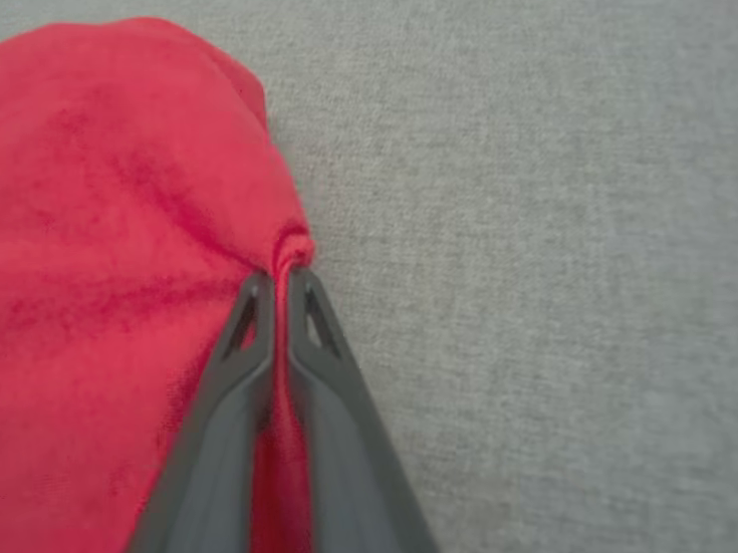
The surface at [713, 270] lies at roughly 129 mm from the camera.
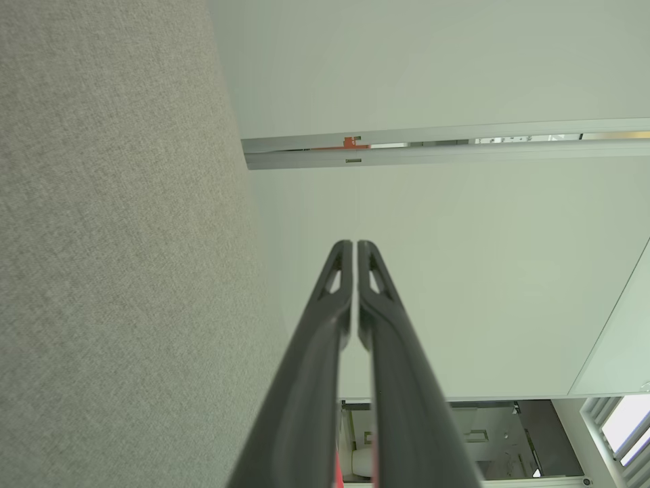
The surface at [567, 329] lies at roughly 987 mm from the camera.
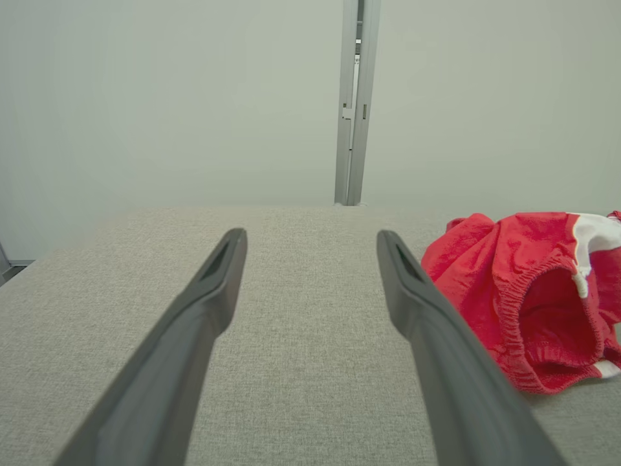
The surface at [69, 265] lies at roughly 382 mm from the camera.
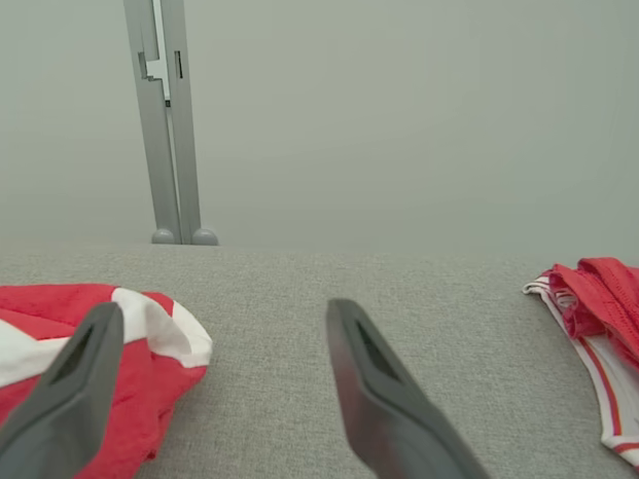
The surface at [353, 360] lies at roughly 91 mm from the camera.
